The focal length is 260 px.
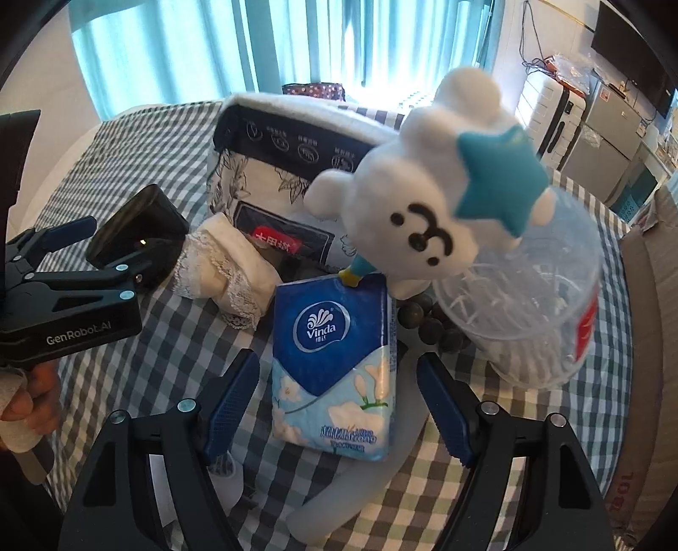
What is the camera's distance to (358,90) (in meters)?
1.43

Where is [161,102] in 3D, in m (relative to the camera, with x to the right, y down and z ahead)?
(-0.546, -0.561, 0.516)

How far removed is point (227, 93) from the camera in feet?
2.31

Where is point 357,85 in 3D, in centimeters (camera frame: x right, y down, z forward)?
(13.3, -141.0, 145.9)

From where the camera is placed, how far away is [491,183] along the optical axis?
4.2 cm

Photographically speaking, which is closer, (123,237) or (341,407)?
(341,407)

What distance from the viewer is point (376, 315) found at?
0.272 ft

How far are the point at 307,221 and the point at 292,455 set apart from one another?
108mm

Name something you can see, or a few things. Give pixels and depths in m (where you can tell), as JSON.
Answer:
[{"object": "large wrapped paper pack", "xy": [271, 170], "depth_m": 0.108}, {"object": "cardboard box", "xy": [644, 339]}, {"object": "black holder", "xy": [140, 229], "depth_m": 0.126}, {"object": "lace-trimmed cloth", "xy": [229, 271]}, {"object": "blue Vinda tissue pack", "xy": [335, 360], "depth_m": 0.087}, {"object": "teal star", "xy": [500, 175], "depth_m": 0.040}]

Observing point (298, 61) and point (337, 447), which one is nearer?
point (337, 447)

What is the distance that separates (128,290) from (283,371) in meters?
0.08

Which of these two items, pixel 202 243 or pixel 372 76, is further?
pixel 372 76

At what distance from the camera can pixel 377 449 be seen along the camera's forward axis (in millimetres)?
75

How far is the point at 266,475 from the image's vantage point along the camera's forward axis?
10.0 centimetres

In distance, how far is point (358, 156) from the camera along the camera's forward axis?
9.0 centimetres

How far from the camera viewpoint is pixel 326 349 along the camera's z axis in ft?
0.29

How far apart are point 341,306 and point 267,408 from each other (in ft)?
0.23

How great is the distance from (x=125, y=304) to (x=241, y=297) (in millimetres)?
55
